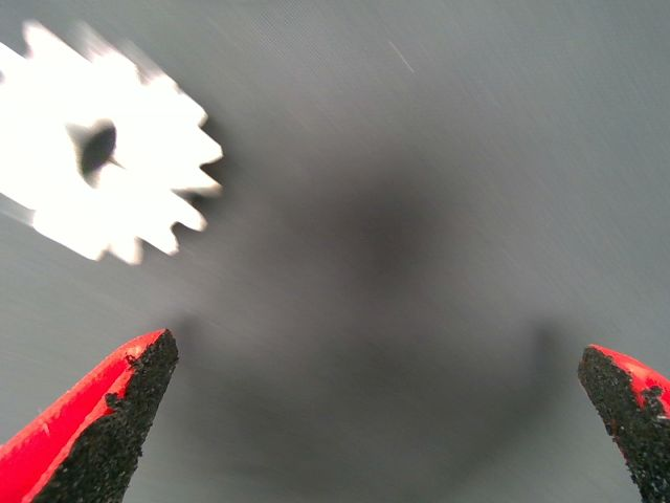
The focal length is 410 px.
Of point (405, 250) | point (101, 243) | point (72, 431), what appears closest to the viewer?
point (72, 431)

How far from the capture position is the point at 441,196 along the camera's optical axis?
0.116 meters

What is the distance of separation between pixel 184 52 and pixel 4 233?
6.2cm

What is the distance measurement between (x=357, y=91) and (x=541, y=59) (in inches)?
2.16

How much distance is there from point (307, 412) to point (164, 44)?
0.105m

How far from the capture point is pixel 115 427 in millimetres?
71

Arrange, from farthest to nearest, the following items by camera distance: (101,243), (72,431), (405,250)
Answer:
(405,250) > (101,243) > (72,431)

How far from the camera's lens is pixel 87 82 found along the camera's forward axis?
85 mm

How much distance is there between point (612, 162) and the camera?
123 mm

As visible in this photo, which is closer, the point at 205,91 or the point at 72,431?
the point at 72,431

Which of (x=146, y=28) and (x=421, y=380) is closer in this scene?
(x=146, y=28)

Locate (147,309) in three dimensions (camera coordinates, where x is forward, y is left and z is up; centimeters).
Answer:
(10.6, 5.1, -1.4)

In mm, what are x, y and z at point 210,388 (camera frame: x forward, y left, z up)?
(112, 36, -37)

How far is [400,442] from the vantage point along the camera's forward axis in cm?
12.4

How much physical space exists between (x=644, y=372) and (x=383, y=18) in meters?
0.103

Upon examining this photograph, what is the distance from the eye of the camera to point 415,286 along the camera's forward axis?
11.7 centimetres

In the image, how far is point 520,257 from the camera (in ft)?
0.397

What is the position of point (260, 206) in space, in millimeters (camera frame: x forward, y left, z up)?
(108, 22, 13)

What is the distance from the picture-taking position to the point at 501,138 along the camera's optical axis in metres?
0.117

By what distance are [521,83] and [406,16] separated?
3.8cm

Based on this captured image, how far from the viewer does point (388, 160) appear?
113mm

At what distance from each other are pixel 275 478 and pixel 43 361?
0.231ft

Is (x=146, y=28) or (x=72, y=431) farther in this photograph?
(x=146, y=28)
